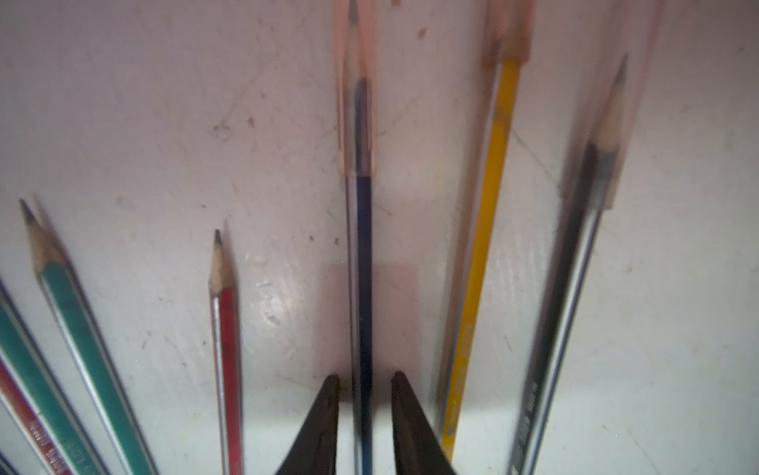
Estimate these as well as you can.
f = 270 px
Q1. Should you shift left or right to be lined up with the yellow pencil seen at x=489, y=205?
A1. Right for the yellow pencil seen at x=489, y=205.

Q2. does the black pencil seen at x=574, y=267 fall within 19 centimetres of gripper tips
Answer yes or no.
A2. yes

Q3. Tell me the sideways offset of the pinkish protective cover seen at x=347, y=123 relative to the end effector. Measure in cm.
A3. Maybe 0.6 centimetres to the left.

Q4. I'm trying to aim at the dark blue pencil seen at x=365, y=267 — tell me the sideways and up/down shift. Measure in cm.
A4. The offset is 0.1 centimetres to the left and 4.4 centimetres up.

